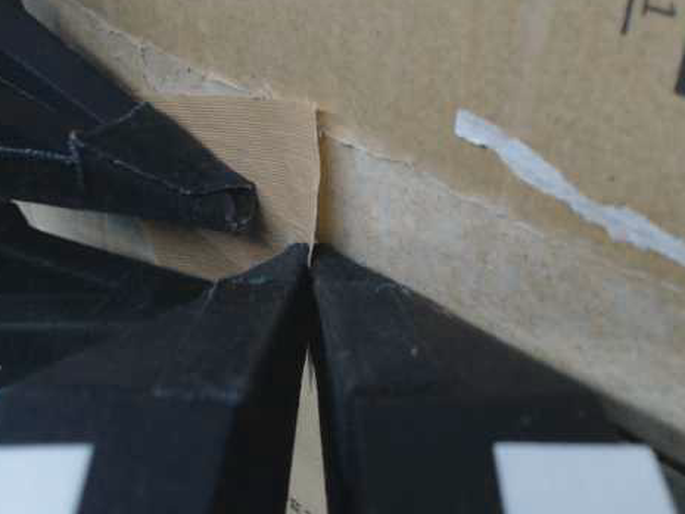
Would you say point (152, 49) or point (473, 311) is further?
point (152, 49)

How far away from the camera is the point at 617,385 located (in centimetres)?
13.3

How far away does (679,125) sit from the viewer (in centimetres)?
11.3

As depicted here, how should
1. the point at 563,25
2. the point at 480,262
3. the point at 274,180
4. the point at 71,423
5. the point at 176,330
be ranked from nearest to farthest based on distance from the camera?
1. the point at 71,423
2. the point at 176,330
3. the point at 563,25
4. the point at 480,262
5. the point at 274,180

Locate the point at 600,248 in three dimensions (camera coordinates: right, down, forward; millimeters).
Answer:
(34, -1, 126)

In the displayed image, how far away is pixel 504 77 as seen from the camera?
0.13 metres

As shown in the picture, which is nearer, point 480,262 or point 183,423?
point 183,423

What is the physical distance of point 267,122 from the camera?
157 millimetres

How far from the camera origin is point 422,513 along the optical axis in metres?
0.07

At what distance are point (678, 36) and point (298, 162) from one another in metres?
0.07

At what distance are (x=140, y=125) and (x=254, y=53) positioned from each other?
0.080 feet

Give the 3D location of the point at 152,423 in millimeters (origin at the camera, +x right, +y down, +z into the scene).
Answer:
(-14, 13, 71)

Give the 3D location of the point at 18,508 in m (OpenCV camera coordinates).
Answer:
(-0.022, 0.017, 0.063)

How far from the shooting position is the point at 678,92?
0.367 feet

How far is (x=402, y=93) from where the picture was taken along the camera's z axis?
0.14 meters

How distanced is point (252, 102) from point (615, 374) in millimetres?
72

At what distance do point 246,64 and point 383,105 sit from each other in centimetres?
3.0

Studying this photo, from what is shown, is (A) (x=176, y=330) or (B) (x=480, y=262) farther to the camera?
(B) (x=480, y=262)

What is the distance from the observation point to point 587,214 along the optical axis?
12.6cm

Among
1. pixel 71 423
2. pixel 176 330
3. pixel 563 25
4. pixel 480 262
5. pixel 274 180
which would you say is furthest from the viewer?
pixel 274 180

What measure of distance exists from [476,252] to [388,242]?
0.056 ft

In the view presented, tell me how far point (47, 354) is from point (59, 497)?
9.2 cm

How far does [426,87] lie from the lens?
13.6 cm
